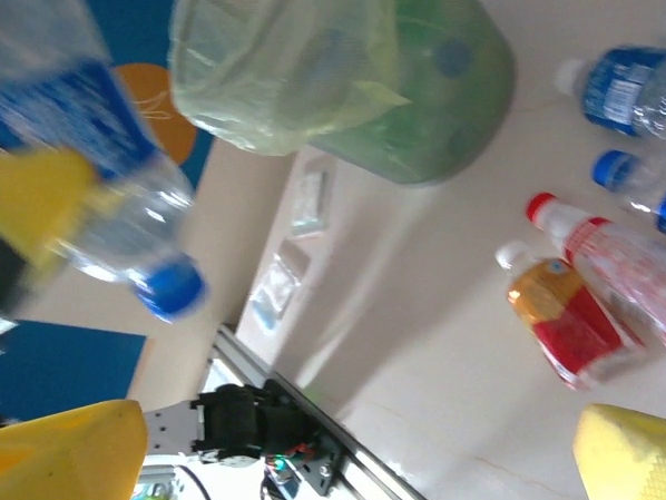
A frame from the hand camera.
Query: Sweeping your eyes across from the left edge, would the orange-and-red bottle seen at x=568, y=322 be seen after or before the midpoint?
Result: After
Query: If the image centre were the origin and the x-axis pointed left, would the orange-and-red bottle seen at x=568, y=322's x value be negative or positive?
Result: Negative
